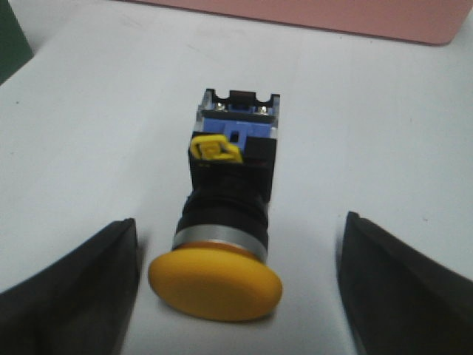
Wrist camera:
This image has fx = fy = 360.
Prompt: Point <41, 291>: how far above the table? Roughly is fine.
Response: 0.05 m

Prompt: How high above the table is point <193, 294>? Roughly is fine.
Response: 0.02 m

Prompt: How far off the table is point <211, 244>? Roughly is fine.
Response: 0.03 m

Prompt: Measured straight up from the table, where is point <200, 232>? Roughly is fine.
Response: 0.03 m

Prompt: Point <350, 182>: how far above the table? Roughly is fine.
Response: 0.00 m

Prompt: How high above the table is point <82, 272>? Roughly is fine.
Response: 0.05 m

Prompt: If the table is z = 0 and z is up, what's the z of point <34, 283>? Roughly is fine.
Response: 0.05 m

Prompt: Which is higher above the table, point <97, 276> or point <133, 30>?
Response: point <97, 276>

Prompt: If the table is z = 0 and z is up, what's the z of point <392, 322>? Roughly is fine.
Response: 0.03 m

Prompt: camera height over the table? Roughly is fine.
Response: 0.12 m

